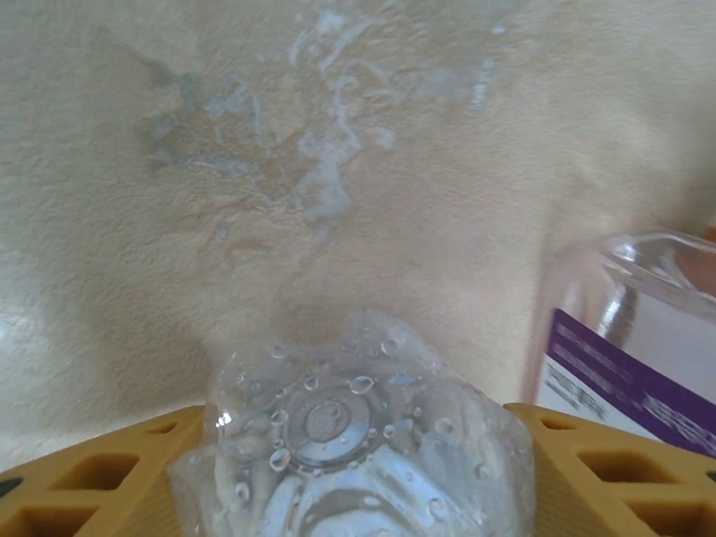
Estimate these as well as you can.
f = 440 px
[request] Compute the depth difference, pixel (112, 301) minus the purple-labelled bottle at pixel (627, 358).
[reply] around -2.1 centimetres
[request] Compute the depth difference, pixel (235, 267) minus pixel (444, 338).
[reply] around -3.2 centimetres
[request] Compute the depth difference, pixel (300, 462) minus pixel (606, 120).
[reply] around -5.0 centimetres
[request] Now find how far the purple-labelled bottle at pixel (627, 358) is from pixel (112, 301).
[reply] around 11.9 centimetres
